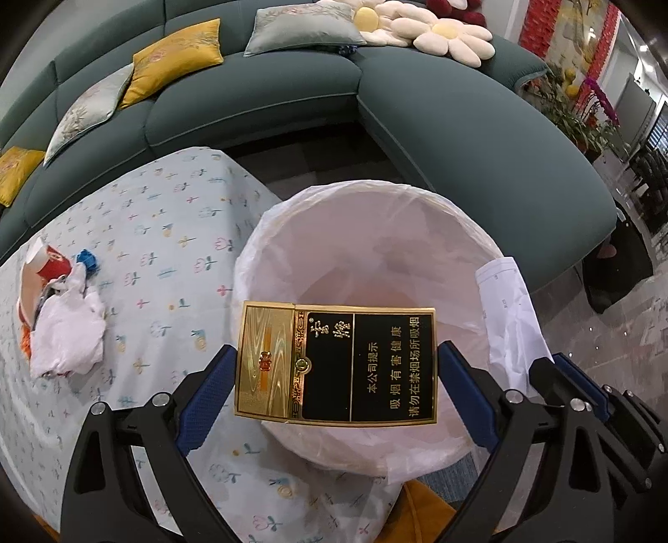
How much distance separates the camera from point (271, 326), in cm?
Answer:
Estimated at 11.3 cm.
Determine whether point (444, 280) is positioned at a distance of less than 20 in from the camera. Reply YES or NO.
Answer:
YES.
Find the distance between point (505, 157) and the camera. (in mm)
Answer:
The camera is 407 mm from point (505, 157).
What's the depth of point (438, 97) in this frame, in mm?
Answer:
Around 500 mm.
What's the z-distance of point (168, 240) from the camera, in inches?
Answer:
Roughly 9.3 in from the viewpoint.
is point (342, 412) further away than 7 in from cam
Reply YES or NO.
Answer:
NO.
